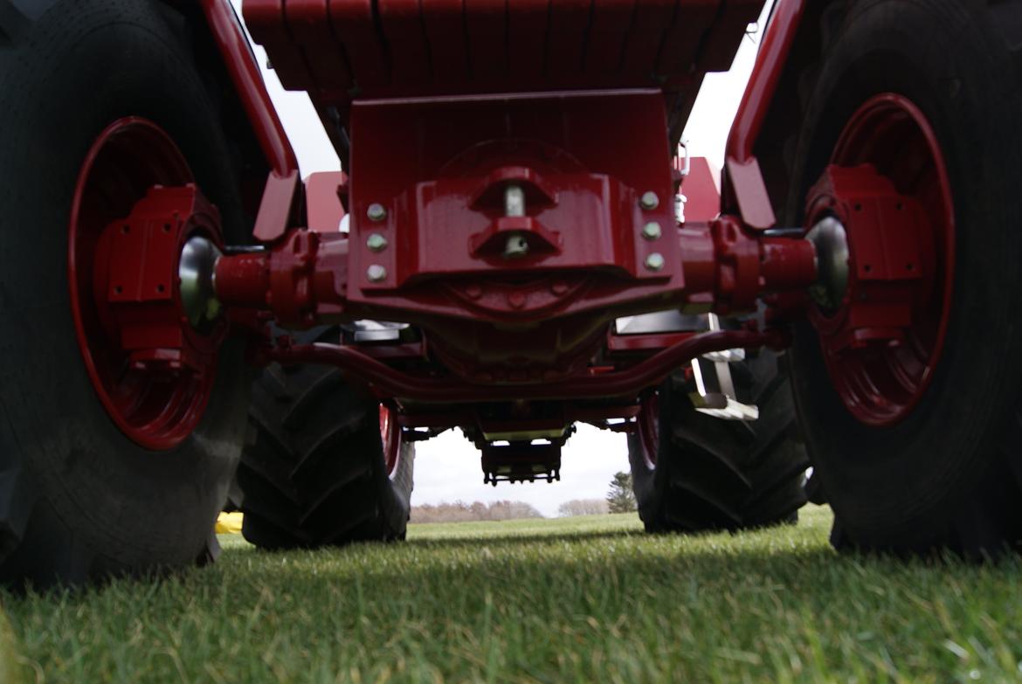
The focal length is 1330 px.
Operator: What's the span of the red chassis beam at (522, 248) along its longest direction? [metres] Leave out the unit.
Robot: 1.44
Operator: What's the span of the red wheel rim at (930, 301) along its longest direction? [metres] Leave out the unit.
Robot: 0.81
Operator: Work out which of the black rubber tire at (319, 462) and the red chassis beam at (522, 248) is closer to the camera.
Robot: red chassis beam
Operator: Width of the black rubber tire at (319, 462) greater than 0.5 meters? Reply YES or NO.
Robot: YES
